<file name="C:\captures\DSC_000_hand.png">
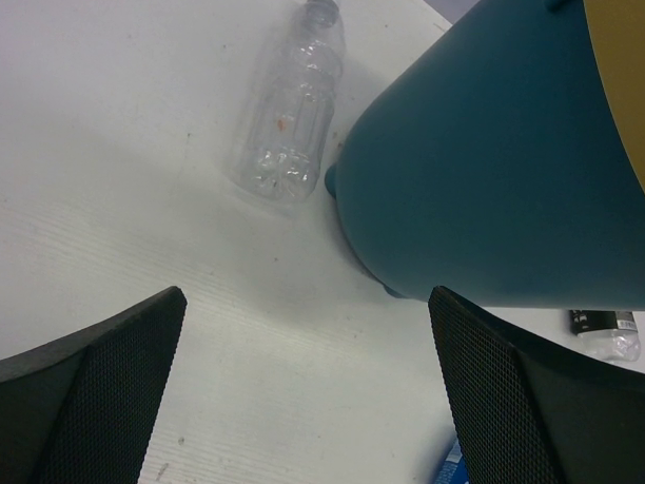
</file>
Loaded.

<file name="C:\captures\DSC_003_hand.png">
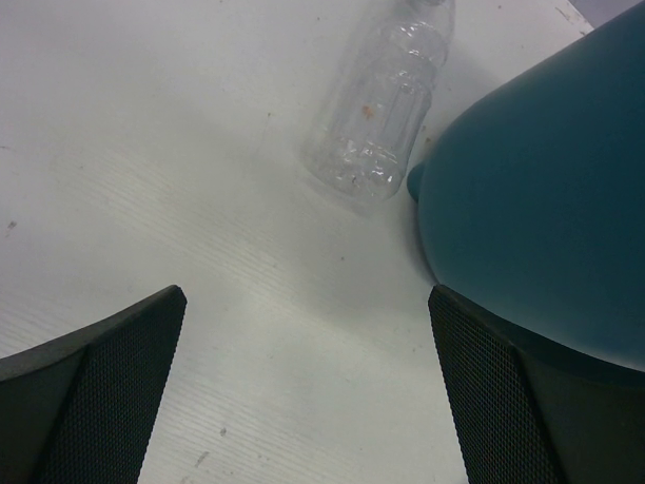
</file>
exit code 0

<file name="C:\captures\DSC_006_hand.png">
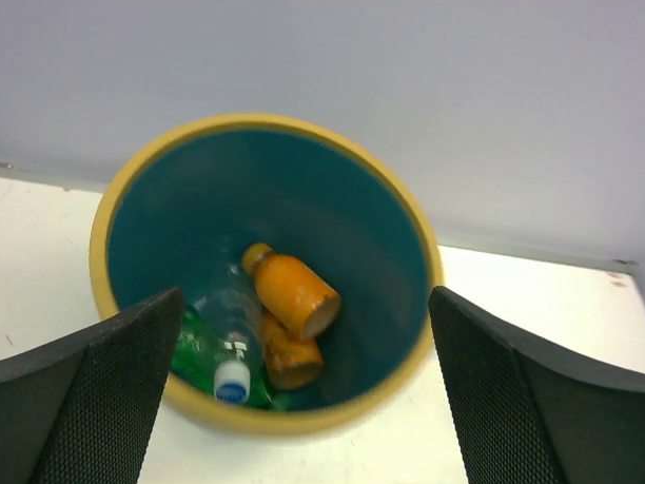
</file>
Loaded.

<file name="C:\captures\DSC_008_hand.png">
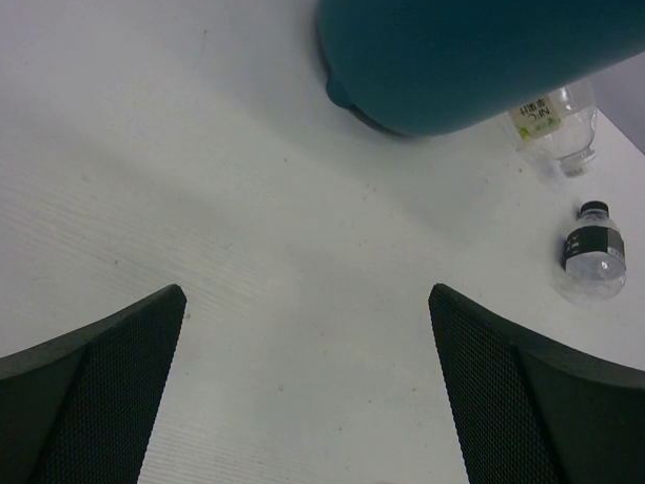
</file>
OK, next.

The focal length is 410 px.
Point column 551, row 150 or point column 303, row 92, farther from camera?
Point column 551, row 150

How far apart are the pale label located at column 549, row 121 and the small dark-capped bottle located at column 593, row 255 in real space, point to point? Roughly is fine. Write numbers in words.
Seventeen centimetres

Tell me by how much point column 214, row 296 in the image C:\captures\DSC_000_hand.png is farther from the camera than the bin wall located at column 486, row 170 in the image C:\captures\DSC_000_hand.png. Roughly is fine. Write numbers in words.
Eleven centimetres

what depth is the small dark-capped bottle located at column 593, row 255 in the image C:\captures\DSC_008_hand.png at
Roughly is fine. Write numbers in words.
Forty-eight centimetres

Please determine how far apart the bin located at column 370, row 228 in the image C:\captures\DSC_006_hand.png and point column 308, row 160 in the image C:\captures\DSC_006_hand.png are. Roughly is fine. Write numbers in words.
Eight centimetres

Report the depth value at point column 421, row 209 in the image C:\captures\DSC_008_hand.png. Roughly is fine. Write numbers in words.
Forty-two centimetres

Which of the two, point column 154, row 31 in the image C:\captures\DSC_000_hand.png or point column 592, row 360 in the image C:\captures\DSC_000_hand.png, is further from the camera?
Point column 154, row 31 in the image C:\captures\DSC_000_hand.png

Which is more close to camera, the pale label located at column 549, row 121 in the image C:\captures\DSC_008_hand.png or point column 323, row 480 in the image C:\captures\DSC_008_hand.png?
Point column 323, row 480 in the image C:\captures\DSC_008_hand.png

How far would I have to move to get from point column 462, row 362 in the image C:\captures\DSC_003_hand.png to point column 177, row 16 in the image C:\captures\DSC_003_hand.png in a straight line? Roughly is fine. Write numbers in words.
Thirty centimetres

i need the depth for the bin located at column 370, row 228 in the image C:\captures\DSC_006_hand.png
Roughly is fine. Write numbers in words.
Thirty-seven centimetres

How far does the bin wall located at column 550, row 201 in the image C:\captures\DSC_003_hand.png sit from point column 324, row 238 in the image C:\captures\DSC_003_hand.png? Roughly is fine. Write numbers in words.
Sixteen centimetres

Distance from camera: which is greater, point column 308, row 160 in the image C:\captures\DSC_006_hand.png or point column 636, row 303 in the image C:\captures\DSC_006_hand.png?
Point column 636, row 303 in the image C:\captures\DSC_006_hand.png

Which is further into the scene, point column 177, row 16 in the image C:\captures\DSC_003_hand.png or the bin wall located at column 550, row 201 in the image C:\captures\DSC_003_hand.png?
Point column 177, row 16 in the image C:\captures\DSC_003_hand.png

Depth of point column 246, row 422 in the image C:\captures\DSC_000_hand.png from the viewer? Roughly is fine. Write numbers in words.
Thirty-one centimetres

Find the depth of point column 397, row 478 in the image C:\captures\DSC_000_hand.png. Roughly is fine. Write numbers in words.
Thirty-seven centimetres

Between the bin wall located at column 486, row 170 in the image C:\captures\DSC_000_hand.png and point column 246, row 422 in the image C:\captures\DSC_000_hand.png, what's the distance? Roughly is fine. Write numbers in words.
Twenty-five centimetres

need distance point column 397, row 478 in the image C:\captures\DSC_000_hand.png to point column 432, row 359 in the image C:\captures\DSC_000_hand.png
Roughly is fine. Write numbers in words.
Eleven centimetres

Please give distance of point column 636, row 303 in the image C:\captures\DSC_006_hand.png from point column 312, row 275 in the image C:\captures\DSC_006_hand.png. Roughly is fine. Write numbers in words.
Seventy centimetres

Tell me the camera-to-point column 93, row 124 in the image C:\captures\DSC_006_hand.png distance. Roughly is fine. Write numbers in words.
Fifty centimetres

